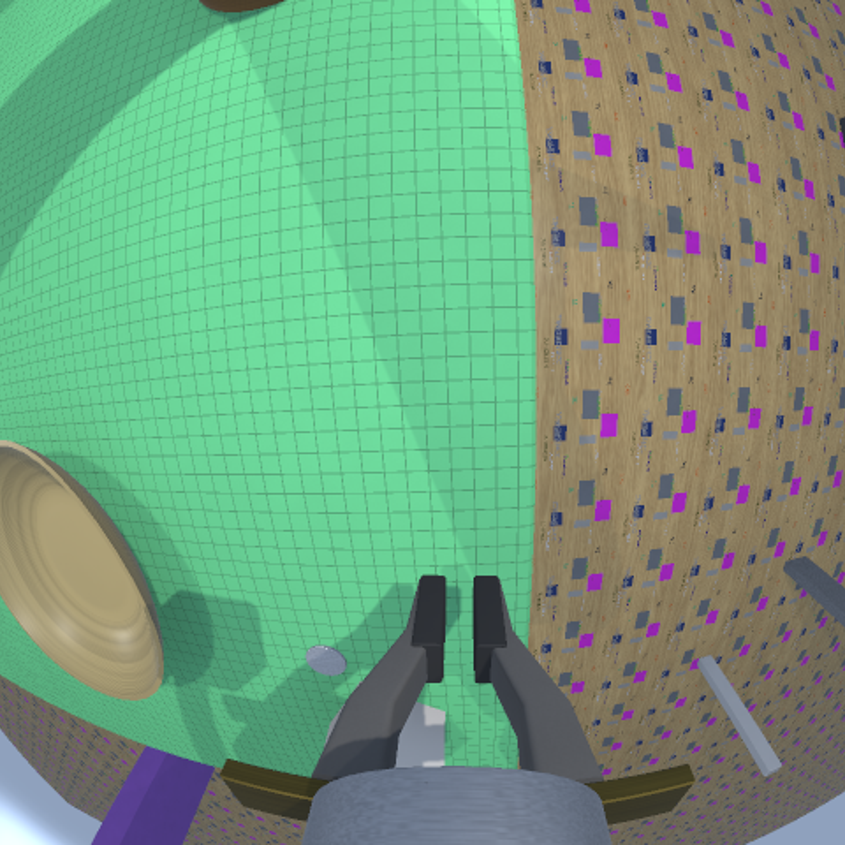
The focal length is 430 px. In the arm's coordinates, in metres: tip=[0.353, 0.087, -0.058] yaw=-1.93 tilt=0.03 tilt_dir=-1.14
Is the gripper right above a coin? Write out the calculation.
Coin: at (326, 661)
Going straight down, the gripper lands at: (458, 556)
Gap right in the image ≈ -0.066 m
Gap up in the image ≈ -0.066 m
Image right, in the arm's axes = (cos(yaw), sin(yaw)) = (cos(-1.93), sin(-1.93)) = (-0.352, -0.936)
Image up, in the arm's axes = (-sin(yaw), cos(yaw)) = (0.936, -0.352)
Move = gap right * image right + gap up * image up = -0.066 * (-0.352, -0.936) + (-0.066) * (0.936, -0.352) = (-0.039, 0.085) m
Target = tip + move = (0.353, 0.087) + (-0.039, 0.085) = (0.314, 0.172) m
Distance to move = sqrt((-0.039)^2 + 0.085^2) = 0.094 m
Lined up (within 0.02 m)? 0.094 >= 0.02, so no
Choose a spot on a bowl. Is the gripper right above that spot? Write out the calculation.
Bowl: at (66, 571)
Going straight down, the gripper lands at: (458, 556)
Gap right in the image ≈ -0.239 m
Gap up in the image ≈ -0.037 m
Image right, in the arm's axes = (cos(yaw), sin(yaw)) = (cos(-1.93), sin(-1.93)) = (-0.352, -0.936)
Image up, in the arm's axes = (-sin(yaw), cos(yaw)) = (0.936, -0.352)
Move = gap right * image right + gap up * image up = -0.239 * (-0.352, -0.936) + (-0.037) * (0.936, -0.352) = (0.049, 0.237) m
Target = tip + move = (0.353, 0.087) + (0.049, 0.237) = (0.402, 0.324) m
Distance to move = sqrt(0.049^2 + 0.237^2) = 0.242 m
Lined up (within 0.02 m)? 0.242 >= 0.02, so no
